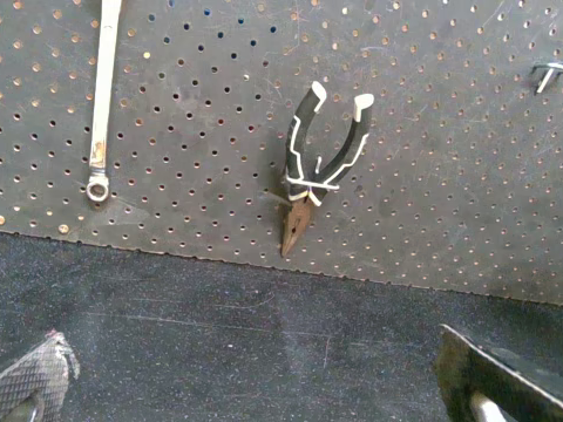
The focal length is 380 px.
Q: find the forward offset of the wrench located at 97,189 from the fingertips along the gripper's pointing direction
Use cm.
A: 22.4 centimeters
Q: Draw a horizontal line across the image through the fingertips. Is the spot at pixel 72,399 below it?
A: yes
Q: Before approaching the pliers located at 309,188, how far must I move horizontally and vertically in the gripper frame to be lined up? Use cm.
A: right by 4.3 centimeters, down by 5.4 centimeters
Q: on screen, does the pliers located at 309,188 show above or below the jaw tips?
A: above
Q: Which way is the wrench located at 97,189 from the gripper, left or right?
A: left
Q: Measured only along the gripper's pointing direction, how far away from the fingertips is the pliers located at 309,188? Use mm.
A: 237 millimeters
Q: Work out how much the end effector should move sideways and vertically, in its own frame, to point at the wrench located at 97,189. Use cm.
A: left by 13.9 centimeters, down by 5.5 centimeters
